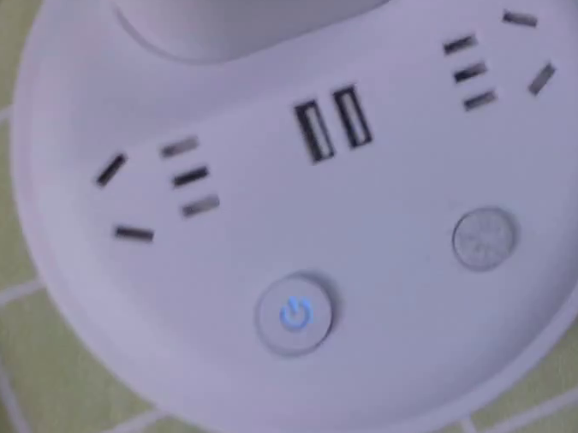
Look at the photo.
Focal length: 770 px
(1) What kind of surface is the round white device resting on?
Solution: A greenish surface with pale grid lines
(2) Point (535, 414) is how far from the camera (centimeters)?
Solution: Around 18.3 centimeters.
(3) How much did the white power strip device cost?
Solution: Can't tell from the photo
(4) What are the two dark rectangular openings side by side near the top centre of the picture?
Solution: USB ports
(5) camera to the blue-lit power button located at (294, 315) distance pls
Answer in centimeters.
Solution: Around 15.6 centimeters.
